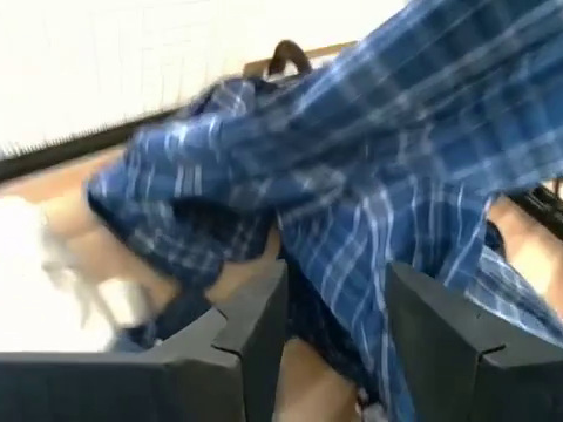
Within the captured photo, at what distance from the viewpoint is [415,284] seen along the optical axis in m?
0.085

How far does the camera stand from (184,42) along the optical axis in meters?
0.459

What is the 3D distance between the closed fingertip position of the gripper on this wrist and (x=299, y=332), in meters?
0.284

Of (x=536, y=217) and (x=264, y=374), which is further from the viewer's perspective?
(x=536, y=217)

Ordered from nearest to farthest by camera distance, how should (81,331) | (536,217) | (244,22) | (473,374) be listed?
(473,374)
(81,331)
(244,22)
(536,217)

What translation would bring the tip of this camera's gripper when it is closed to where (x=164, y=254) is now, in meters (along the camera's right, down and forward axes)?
(-0.126, 0.021, 0.253)

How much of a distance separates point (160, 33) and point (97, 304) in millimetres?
293

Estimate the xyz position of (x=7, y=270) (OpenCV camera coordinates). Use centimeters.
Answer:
(-20.1, 4.4, 29.0)

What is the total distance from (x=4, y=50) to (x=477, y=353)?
1.380 ft

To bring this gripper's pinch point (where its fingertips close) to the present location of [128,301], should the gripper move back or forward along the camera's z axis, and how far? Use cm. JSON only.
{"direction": "forward", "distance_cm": 22.0}

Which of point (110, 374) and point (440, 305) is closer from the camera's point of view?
point (110, 374)

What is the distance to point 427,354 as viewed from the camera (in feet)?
0.250

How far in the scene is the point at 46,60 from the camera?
14.49 inches

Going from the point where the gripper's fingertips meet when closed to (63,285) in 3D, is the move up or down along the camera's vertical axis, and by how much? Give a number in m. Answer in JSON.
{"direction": "down", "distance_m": 0.038}

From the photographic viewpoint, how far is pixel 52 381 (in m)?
0.035

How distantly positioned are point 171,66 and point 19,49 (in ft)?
0.532

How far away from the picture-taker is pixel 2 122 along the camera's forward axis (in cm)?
38.8

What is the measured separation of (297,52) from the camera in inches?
25.90

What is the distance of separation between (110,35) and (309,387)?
397 millimetres

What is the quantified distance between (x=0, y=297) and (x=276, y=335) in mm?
277

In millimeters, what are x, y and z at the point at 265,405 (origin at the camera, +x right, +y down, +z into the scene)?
(-3, 39, 76)

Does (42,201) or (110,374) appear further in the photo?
(42,201)

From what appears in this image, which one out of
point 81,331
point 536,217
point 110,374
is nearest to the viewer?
point 110,374

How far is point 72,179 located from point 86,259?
0.106 metres

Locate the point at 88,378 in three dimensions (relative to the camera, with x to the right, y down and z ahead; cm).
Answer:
(-1.7, 1.5, 3.5)

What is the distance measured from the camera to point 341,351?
349 mm

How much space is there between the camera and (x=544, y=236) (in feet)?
1.939
